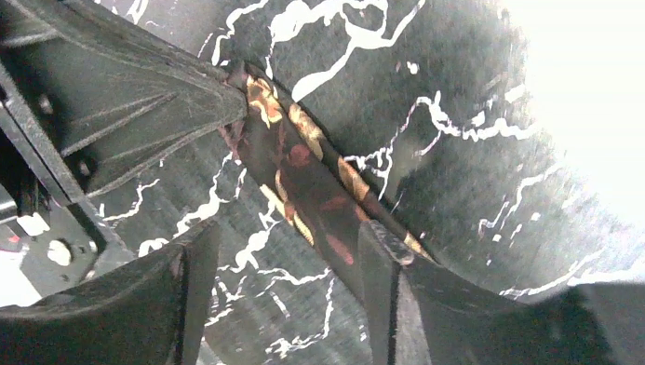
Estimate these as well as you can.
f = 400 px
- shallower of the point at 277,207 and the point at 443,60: the point at 443,60
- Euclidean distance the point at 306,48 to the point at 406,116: 5.2 cm
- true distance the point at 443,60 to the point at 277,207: 9.3 cm
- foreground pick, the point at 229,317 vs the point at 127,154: the point at 127,154
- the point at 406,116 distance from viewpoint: 16.6 cm
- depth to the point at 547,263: 16.0 cm
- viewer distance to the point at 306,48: 17.5 cm
